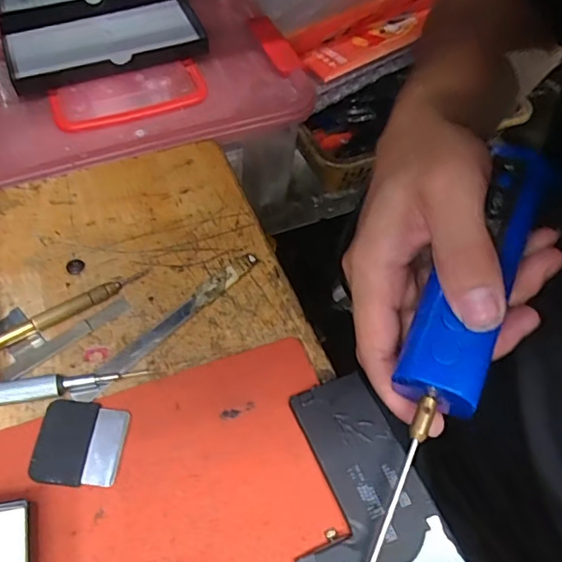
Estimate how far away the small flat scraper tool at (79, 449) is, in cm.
24.1
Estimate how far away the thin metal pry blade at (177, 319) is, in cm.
28.2
